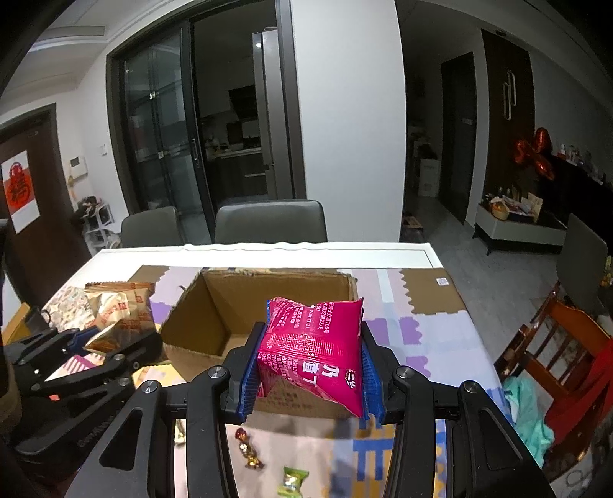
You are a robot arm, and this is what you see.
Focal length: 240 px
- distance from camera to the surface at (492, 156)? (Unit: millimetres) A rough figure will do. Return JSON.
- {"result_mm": 1601}
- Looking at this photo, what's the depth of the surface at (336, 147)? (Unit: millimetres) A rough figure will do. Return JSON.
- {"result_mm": 1198}
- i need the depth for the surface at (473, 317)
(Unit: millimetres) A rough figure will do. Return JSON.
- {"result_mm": 1252}
